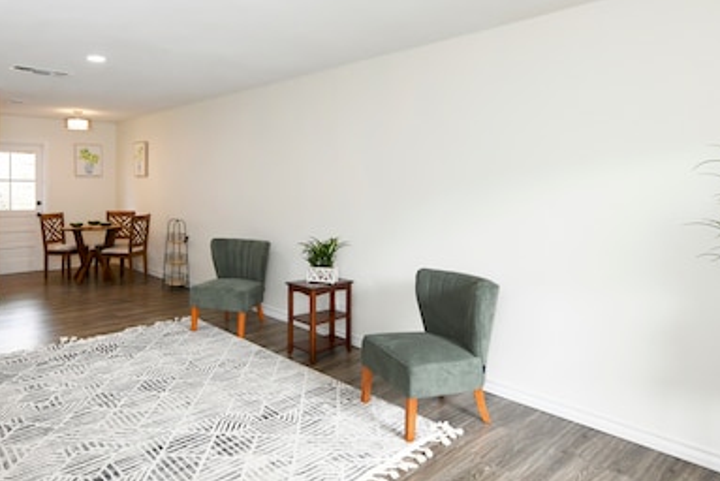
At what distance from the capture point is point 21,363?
3.51 metres

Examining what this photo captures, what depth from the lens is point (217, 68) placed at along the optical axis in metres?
4.16

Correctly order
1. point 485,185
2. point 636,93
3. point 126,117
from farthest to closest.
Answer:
point 126,117
point 485,185
point 636,93

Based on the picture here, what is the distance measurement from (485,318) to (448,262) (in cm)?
74

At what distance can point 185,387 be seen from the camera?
3327 millimetres

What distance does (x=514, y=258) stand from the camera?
11.1 feet

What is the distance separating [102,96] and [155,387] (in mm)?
3779

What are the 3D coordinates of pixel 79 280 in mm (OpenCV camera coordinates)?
(-3998, 568, 6521)

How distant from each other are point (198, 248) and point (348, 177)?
2.79 m

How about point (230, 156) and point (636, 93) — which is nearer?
point (636, 93)

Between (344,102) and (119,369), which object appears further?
(344,102)

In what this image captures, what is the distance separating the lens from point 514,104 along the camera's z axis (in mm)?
3287

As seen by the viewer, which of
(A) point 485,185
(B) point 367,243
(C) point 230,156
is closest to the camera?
(A) point 485,185

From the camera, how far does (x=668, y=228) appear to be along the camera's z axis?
2.82 meters

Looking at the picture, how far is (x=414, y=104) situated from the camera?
379 cm

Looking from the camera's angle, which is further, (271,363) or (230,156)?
(230,156)

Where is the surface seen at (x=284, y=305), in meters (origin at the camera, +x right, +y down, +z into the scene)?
(-0.81, 0.64, 5.04)

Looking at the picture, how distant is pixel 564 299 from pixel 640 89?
127cm

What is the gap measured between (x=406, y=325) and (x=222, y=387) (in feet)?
4.90

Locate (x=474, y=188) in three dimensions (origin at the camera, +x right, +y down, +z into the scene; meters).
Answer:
(0.77, -0.38, 3.52)

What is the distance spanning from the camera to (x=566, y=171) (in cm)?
312

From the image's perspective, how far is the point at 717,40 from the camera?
260 centimetres

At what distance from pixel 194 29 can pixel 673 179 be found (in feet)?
9.72
